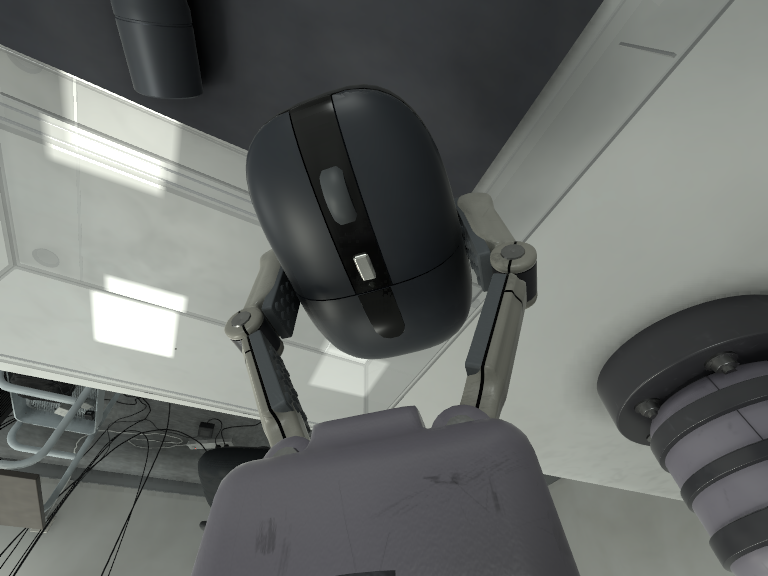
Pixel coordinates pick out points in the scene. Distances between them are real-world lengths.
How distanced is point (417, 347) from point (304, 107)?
0.283 ft

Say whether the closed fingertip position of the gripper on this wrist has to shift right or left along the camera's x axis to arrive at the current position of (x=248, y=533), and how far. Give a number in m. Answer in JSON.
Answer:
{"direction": "left", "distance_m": 0.017}

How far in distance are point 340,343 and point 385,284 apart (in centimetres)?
3.4

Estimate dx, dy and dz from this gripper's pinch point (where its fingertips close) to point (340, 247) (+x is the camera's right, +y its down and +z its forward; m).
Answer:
(-0.009, 0.000, -0.026)

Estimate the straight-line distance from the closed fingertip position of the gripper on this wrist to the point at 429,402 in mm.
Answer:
342

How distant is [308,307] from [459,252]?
0.053 metres

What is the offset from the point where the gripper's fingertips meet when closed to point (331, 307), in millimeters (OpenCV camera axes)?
(-14, 18, -14)

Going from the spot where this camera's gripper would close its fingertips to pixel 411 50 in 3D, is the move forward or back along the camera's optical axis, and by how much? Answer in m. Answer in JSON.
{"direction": "forward", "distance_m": 0.066}

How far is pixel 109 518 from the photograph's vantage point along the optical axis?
7.328 ft

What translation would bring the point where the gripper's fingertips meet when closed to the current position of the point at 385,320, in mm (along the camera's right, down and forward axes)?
(3, 23, -12)

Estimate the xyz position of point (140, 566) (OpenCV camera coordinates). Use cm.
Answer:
(-145.0, 165.8, 213.9)

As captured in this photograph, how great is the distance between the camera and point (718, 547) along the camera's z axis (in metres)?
0.289

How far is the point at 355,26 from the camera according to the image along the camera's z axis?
0.616 feet

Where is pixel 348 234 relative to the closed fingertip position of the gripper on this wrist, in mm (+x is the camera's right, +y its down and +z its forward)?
(-7, -3, -28)

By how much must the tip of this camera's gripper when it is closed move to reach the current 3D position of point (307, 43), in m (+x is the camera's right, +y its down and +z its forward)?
(-0.038, -0.118, 0.063)

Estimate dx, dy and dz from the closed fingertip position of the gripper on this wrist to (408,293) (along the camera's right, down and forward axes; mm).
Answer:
(11, 14, -18)

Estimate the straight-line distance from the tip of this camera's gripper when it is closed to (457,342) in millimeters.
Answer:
257

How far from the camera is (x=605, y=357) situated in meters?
0.388

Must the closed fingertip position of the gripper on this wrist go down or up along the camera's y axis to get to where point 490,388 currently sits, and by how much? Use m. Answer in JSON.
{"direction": "down", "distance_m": 0.033}

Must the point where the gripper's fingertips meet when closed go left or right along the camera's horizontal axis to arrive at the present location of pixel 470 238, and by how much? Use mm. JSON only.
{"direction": "right", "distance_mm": 29}
